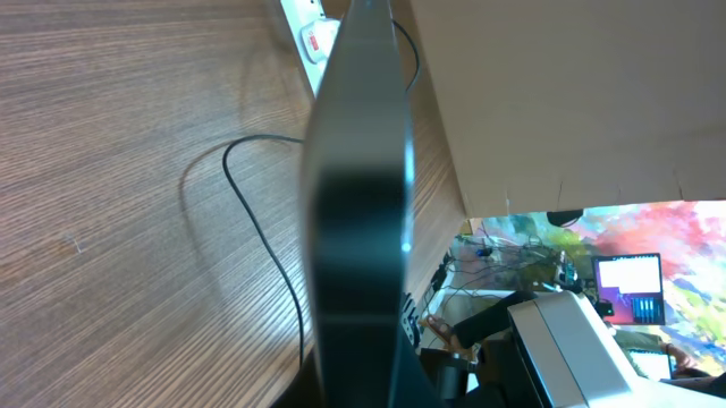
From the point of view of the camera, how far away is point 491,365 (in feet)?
0.57

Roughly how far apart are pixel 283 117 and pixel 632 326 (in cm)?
249.1

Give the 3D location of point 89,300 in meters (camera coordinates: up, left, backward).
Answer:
(-0.076, 0.217, -0.287)

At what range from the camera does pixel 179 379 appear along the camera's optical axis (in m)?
0.34

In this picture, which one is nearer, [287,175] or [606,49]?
[287,175]

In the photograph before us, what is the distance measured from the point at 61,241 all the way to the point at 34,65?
134mm

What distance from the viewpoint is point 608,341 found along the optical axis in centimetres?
11.2

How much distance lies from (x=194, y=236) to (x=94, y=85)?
0.505 ft

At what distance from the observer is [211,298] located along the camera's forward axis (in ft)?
1.22

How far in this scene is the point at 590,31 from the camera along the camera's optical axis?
2.121ft

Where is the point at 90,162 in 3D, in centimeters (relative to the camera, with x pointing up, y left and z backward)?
(3.5, 22.1, -29.5)

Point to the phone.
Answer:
(362, 194)

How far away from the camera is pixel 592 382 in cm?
10.6

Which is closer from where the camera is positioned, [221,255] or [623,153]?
[221,255]

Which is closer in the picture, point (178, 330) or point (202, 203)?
point (178, 330)

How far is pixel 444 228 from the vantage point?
846mm

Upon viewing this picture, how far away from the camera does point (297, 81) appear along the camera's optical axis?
0.49 meters

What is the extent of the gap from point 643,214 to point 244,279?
2.40 metres
